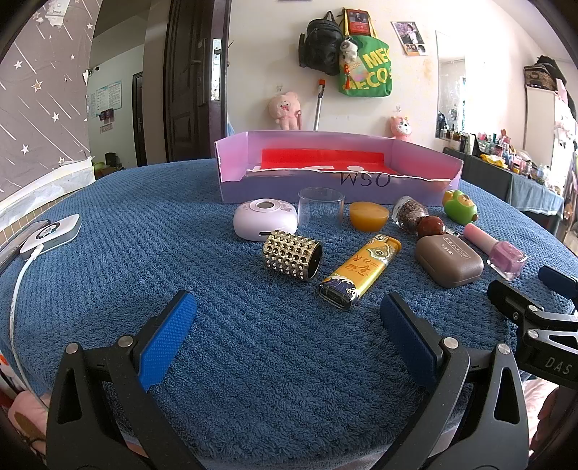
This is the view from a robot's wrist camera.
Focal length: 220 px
- Say which is nearer to the lens: the brown eye-shadow case at (448, 258) or the purple box at (426, 159).
- Pretty sure it's the brown eye-shadow case.
- Say which is nearer to the lens: the yellow lighter at (358, 271) or the glitter jar at (410, 213).
- Pretty sure it's the yellow lighter.
- Say which is nearer to the lens: pixel (300, 61) or the green toy at (460, 206).
- Pretty sure it's the green toy at (460, 206).
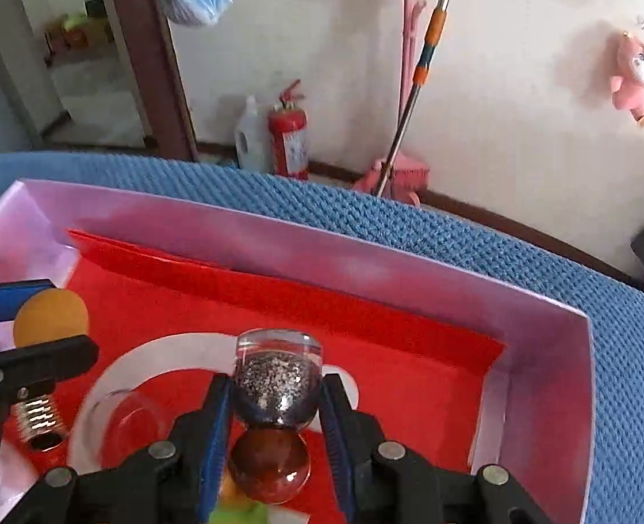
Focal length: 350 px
- Say which is nearer to the lens: the small hourglass at (276, 385) or the fire extinguisher at (287, 134).
- Pretty sure it's the small hourglass.
- Say which is nearer to the lens: pixel (168, 87) or pixel (207, 173).
- Pretty sure it's pixel (207, 173).
- Say which is nearer to the lens: pixel (1, 383) or pixel (54, 364).
- Pretty sure it's pixel (1, 383).
